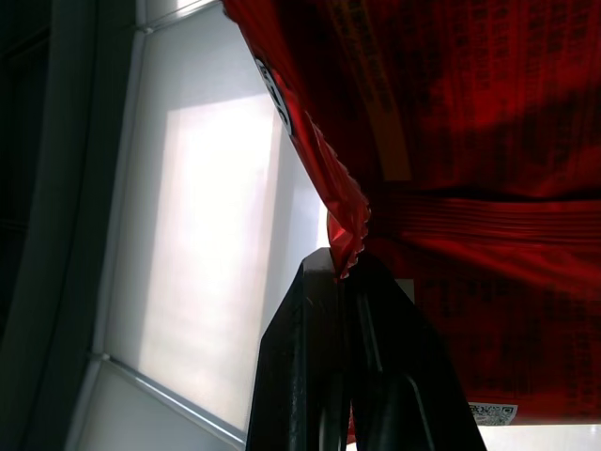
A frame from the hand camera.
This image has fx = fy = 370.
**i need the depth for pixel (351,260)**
7.6 cm

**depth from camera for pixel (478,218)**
10.2 cm

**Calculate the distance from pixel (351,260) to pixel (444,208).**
4.3 cm

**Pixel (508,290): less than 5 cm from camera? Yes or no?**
no

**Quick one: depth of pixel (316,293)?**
7.4 cm

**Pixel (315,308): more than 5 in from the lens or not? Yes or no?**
no

